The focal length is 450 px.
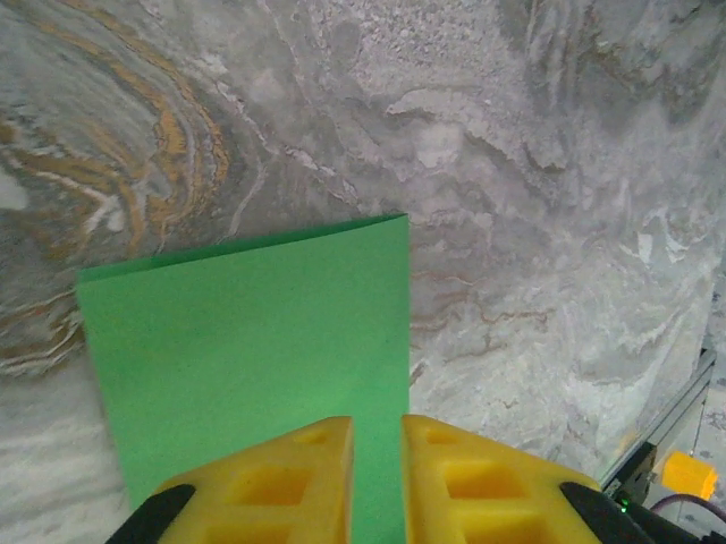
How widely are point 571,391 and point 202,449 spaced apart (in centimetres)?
24.6

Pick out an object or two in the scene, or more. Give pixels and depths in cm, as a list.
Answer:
- sheet [251, 353]: 12.7 cm

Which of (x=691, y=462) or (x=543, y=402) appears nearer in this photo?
(x=543, y=402)

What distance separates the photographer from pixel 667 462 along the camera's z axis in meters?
0.51

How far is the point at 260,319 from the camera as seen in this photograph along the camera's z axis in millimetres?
126

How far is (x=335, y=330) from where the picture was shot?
14.5cm

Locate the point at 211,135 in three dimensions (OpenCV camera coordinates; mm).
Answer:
(-38, -34, 108)

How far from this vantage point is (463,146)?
168mm

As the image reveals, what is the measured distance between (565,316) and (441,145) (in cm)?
15.0

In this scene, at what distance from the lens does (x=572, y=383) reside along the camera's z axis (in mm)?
288

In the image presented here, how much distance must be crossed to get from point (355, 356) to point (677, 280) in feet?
1.19

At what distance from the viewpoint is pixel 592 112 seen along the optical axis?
22.5 cm

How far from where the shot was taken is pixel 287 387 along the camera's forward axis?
13.8cm

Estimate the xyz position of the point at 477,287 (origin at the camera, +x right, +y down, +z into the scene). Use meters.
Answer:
(0.047, 0.006, 0.194)

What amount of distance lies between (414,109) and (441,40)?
0.03 m

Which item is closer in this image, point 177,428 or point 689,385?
point 177,428

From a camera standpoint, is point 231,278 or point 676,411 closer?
point 231,278

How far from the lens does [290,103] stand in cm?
12.0
